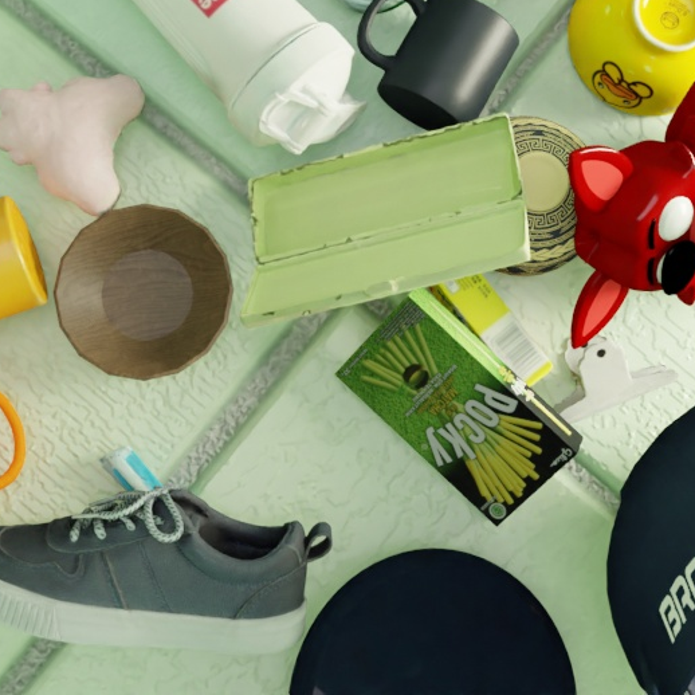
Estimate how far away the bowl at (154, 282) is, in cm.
82.5
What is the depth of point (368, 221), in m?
0.772
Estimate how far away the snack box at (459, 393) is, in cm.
81.3
